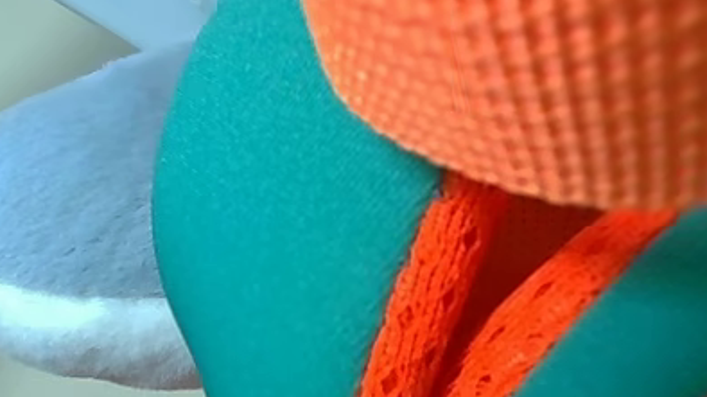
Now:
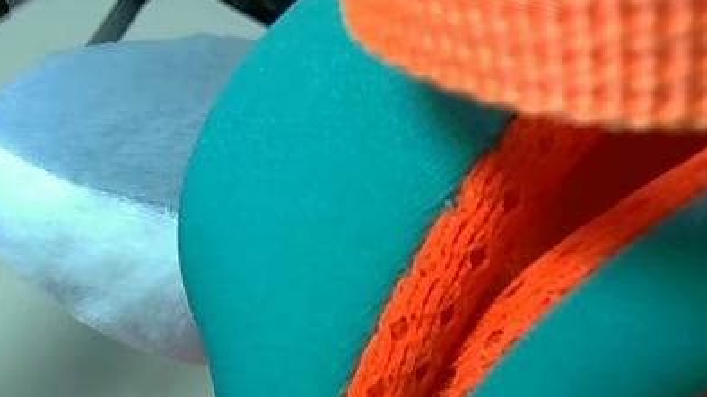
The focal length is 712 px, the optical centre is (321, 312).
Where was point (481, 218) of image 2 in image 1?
moved
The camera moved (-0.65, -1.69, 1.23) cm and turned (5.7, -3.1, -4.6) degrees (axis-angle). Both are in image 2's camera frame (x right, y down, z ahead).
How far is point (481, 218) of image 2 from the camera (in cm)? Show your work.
In image 1: it moved, so can't triangulate
Depth by eye ≈ 5.8 cm
